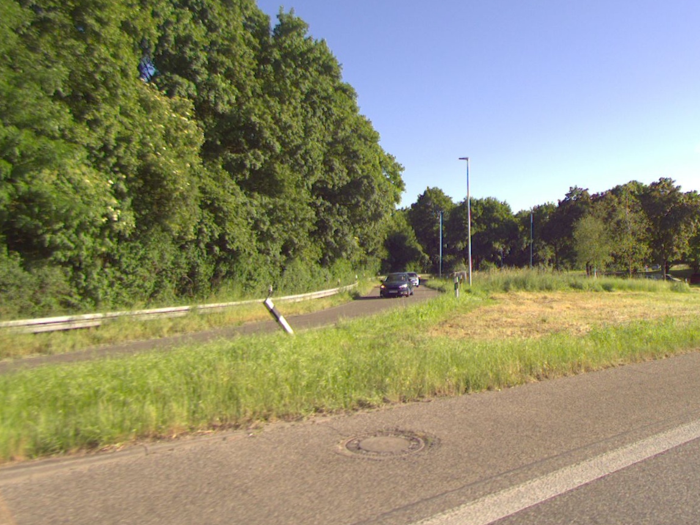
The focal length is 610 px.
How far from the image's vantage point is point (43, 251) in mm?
18892

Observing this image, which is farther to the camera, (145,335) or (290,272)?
(290,272)

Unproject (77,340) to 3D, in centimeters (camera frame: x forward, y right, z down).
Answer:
(1493, -621, 173)

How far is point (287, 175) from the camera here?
3386cm

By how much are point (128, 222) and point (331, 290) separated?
16.5m

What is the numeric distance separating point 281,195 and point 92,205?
593 inches

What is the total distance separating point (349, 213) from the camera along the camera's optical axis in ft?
155

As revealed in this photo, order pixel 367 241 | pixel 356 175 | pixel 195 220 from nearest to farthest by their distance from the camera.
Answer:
pixel 195 220 < pixel 356 175 < pixel 367 241

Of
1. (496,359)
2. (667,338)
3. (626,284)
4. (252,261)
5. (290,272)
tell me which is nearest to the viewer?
(496,359)

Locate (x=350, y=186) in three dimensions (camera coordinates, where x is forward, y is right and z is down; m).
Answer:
(41.99, 0.17, -5.04)

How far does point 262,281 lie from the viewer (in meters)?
29.3

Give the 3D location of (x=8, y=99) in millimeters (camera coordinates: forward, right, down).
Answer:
(14310, -7358, -3411)

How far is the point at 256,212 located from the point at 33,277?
11938mm

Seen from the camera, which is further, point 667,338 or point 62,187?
point 62,187

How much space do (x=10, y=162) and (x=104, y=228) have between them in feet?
9.99

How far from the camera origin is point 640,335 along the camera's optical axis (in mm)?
10661

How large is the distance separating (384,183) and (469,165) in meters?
6.46

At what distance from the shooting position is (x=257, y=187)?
33.0m

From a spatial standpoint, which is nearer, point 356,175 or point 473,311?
point 473,311

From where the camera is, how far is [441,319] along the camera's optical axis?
50.0ft

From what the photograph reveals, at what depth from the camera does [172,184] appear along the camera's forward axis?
18873 millimetres

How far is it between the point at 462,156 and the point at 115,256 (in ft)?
83.9

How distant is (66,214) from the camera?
15629mm
